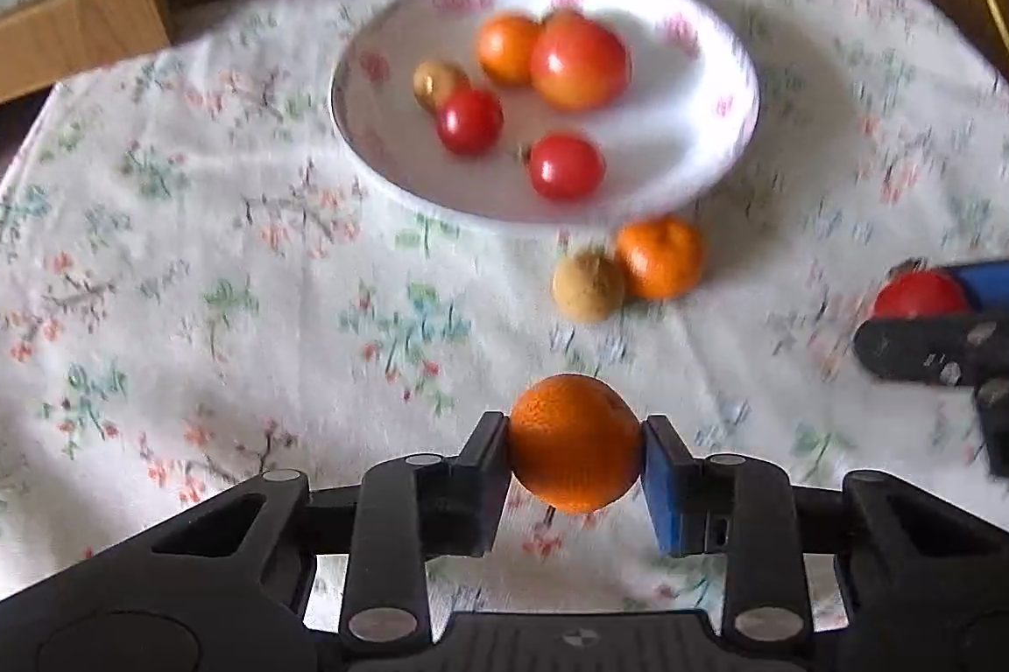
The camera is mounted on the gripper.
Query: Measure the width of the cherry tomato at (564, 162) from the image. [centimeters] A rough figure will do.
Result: about 3 centimeters
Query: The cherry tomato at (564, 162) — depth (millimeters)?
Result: about 243 millimeters
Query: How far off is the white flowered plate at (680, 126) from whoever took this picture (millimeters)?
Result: about 284 millimeters
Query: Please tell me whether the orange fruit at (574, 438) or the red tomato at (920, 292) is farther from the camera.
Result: the red tomato
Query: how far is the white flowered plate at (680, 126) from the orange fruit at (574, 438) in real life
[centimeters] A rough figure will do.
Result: about 19 centimeters
